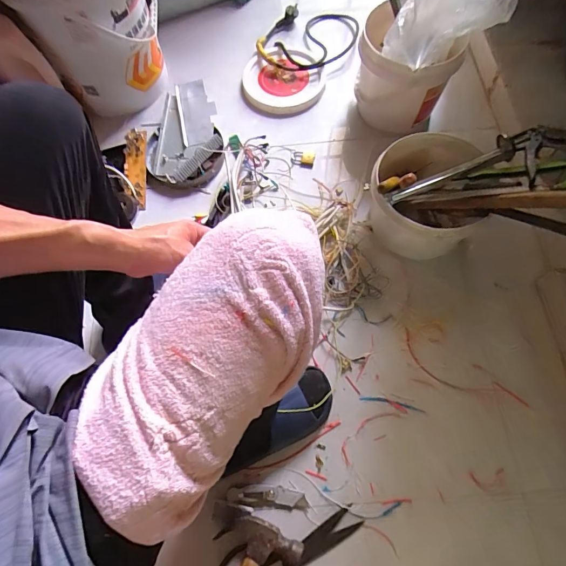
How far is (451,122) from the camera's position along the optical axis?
102.9 centimetres

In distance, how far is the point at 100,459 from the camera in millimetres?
307

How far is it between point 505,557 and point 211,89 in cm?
137.7

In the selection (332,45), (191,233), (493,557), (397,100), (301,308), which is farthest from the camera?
(332,45)

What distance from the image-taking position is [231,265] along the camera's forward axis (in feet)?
1.128

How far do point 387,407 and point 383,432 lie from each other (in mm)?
46

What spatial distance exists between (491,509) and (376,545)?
0.205m

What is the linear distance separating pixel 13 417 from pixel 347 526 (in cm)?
58.9

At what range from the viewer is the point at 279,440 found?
0.689 m

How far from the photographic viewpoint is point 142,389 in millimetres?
322

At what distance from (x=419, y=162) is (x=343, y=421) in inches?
22.00

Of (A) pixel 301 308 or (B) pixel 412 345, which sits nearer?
(A) pixel 301 308

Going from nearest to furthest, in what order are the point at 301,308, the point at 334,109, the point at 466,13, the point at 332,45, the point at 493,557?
the point at 301,308, the point at 493,557, the point at 466,13, the point at 334,109, the point at 332,45

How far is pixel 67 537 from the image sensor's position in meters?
0.294

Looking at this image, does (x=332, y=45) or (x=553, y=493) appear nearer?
(x=553, y=493)

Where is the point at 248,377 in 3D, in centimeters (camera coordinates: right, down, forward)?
(-3.1, 8.3, 34.2)

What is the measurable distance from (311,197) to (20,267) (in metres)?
0.655

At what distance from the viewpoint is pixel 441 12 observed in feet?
2.398

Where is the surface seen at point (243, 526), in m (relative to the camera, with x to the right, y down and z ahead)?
(-0.066, 0.399, 0.642)

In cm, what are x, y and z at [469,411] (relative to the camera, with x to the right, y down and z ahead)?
(34.5, 23.7, 72.8)

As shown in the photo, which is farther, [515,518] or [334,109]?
[334,109]

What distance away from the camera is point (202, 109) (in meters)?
0.993

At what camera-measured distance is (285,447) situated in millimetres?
720
